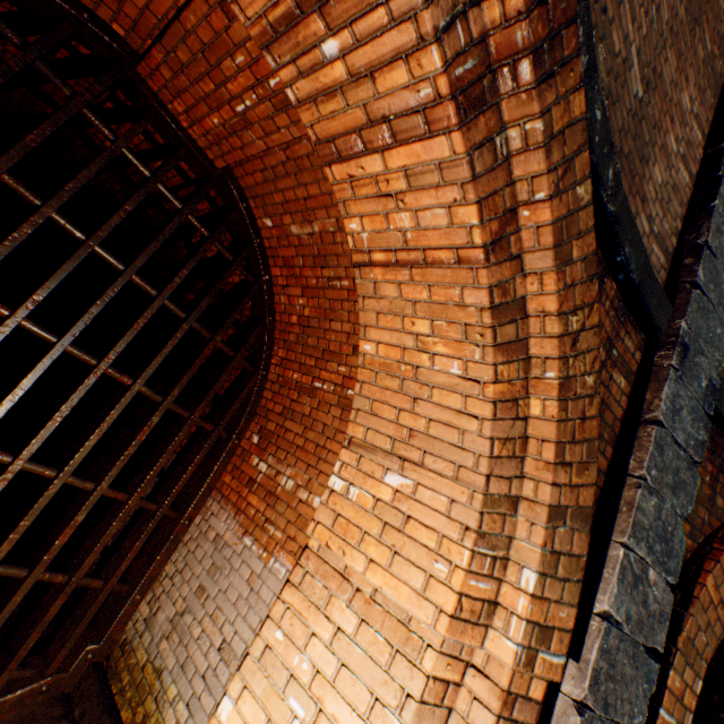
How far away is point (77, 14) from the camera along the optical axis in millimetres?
2373

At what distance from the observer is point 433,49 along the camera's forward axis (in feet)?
3.64

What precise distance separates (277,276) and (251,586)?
2.76 m

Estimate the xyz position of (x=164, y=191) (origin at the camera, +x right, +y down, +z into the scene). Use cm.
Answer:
(-164, -142, 302)

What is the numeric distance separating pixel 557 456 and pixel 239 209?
3.29 meters

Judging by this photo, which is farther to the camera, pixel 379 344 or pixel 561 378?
pixel 379 344

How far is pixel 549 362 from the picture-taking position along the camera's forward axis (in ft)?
5.48

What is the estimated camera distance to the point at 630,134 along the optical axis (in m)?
2.36

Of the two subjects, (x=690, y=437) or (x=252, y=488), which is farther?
(x=252, y=488)

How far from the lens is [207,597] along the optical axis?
3008mm

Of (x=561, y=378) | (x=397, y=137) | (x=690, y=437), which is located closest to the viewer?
(x=397, y=137)

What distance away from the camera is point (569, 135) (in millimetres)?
1487

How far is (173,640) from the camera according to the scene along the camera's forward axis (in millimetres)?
2941

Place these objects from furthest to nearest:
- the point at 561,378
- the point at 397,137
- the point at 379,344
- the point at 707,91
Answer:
the point at 707,91, the point at 379,344, the point at 561,378, the point at 397,137

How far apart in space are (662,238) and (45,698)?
19.8 ft

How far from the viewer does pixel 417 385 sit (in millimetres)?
1855

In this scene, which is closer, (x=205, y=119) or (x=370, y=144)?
(x=370, y=144)

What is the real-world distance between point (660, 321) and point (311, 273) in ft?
8.72

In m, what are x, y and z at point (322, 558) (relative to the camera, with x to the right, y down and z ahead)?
(-0.21, 1.06, 1.95)

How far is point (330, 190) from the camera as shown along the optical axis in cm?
270

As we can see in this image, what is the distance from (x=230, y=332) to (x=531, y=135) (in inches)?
156

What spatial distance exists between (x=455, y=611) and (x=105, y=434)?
602 cm

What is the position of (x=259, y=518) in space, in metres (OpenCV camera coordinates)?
(-0.90, 1.37, 3.17)
